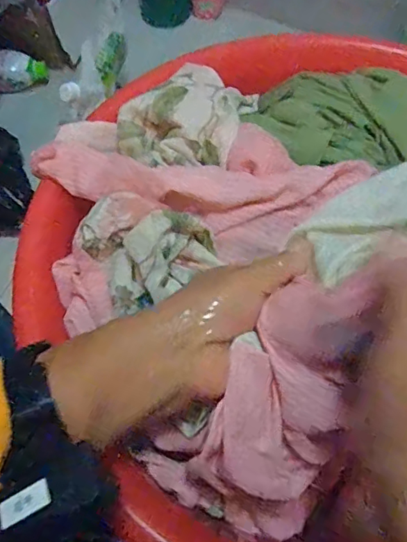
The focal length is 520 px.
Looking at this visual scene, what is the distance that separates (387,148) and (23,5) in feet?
2.41

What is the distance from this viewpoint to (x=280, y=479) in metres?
0.31

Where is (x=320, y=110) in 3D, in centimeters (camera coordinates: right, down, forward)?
(10.6, -14.6, 47.2)

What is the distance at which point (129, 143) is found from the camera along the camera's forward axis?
42.1cm

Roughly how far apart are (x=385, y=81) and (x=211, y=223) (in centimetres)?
22.6

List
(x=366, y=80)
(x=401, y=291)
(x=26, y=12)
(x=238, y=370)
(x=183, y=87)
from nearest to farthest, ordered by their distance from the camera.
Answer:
1. (x=401, y=291)
2. (x=238, y=370)
3. (x=183, y=87)
4. (x=366, y=80)
5. (x=26, y=12)

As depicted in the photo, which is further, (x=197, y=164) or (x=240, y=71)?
(x=240, y=71)

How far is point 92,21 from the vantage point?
1.01m

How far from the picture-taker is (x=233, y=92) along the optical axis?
0.48 m

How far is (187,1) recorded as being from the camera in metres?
1.05

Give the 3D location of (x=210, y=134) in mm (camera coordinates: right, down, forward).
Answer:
(6, -104, 398)

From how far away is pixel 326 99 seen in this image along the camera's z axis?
1.557ft

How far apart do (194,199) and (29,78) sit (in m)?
0.75

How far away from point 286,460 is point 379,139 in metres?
0.29

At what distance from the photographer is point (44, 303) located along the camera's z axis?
1.288 ft

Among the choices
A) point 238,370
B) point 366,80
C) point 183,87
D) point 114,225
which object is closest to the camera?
point 238,370

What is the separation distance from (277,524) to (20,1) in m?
0.90

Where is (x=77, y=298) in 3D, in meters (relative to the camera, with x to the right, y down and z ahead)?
(-0.095, 0.021, 0.393)

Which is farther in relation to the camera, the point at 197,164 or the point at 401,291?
the point at 197,164

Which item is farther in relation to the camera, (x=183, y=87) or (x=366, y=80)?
(x=366, y=80)

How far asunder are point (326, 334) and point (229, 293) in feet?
0.23

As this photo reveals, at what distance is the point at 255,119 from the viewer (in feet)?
1.54

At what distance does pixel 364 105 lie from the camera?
18.17 inches
